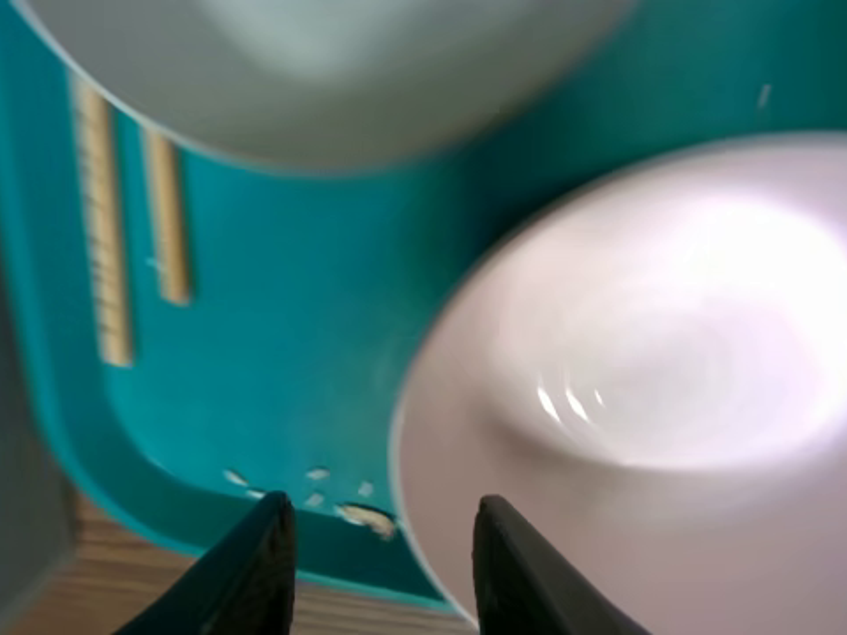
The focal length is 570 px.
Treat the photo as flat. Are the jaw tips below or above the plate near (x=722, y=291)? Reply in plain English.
The jaw tips appear below the plate near (x=722, y=291) in the photo.
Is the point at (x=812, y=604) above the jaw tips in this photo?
No.
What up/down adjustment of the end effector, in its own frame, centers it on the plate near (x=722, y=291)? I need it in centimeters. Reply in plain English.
2.1 centimetres up in the tool frame.
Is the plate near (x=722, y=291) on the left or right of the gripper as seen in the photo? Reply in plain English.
Right for the plate near (x=722, y=291).
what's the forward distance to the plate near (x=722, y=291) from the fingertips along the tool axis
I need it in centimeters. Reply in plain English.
Something like 5.1 centimetres.
